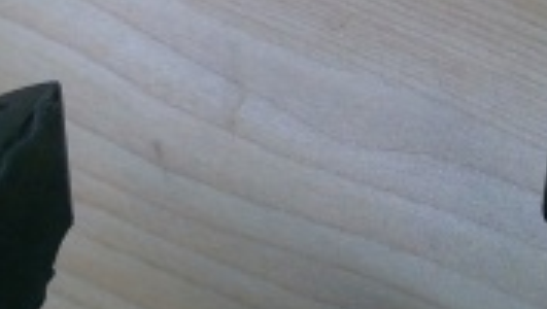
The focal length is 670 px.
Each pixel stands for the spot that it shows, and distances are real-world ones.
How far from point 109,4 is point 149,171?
0.046 meters

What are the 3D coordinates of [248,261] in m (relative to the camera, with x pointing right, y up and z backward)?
(-0.005, -0.021, -0.140)

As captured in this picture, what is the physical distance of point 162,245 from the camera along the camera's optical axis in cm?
14.0

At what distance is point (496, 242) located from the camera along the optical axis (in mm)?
142

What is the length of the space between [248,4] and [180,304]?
0.238ft

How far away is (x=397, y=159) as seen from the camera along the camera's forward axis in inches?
5.85

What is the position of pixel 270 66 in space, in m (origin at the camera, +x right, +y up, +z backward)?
(-0.001, 0.021, -0.156)

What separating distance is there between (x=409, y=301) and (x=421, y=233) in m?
0.014

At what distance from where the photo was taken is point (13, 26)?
159 mm

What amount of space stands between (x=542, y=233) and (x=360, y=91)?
0.048 meters

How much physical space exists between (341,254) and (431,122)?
0.121 feet

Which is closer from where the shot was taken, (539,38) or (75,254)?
(75,254)

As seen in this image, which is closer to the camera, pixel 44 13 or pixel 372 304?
pixel 372 304

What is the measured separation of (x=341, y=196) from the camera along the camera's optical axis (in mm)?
145

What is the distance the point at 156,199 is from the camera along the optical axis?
0.473 ft

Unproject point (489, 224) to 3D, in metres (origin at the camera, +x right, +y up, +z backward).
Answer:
(0.045, -0.014, -0.144)

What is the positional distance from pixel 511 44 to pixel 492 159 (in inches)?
1.20

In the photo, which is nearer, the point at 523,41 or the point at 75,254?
the point at 75,254

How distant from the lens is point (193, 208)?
0.143 meters

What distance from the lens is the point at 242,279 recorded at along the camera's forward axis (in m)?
0.138

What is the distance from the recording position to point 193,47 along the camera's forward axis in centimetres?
15.8
